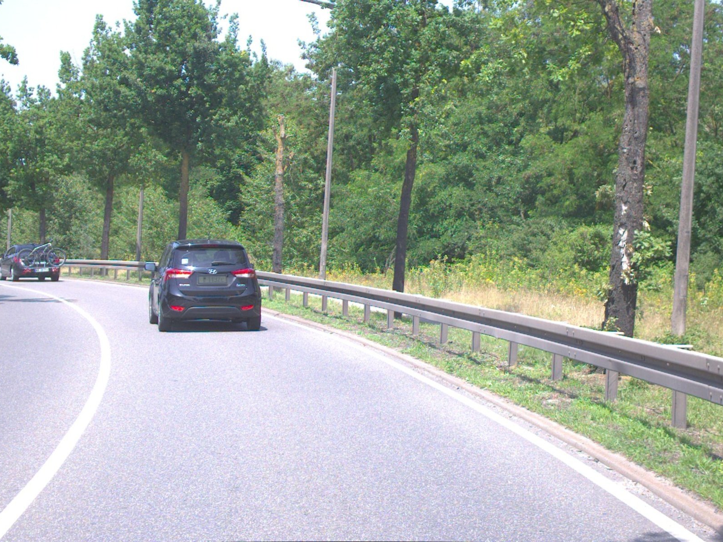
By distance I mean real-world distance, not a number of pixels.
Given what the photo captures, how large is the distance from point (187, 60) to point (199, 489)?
4060 centimetres

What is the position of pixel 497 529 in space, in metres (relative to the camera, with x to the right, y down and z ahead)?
(0.74, 1.40, 8.49)

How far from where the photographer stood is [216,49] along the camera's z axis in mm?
49286

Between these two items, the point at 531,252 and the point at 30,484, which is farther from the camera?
the point at 531,252

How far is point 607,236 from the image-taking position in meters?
45.8

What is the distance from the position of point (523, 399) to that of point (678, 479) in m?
4.90

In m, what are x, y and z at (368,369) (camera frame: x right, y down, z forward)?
(0.09, 1.21, 19.22)

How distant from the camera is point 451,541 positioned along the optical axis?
818 cm

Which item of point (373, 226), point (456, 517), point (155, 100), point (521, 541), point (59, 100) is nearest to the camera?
point (521, 541)

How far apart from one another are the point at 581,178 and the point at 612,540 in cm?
4371

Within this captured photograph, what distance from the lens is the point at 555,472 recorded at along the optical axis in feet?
34.9

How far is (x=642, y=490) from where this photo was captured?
32.3 feet

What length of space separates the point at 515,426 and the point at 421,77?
14.7 m

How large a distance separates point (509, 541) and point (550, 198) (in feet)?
158

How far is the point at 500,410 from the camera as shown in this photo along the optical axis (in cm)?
1469

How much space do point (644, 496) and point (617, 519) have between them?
31.8 inches

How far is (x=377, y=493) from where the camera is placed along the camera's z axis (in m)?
9.84

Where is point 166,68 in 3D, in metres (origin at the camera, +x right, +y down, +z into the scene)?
(-6.12, -6.33, 48.65)

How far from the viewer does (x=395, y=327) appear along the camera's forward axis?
26767 millimetres

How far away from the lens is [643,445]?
447 inches

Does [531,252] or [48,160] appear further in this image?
[48,160]

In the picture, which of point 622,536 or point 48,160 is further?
point 48,160

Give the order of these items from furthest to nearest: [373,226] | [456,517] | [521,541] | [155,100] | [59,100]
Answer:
[59,100] > [373,226] > [155,100] > [456,517] > [521,541]
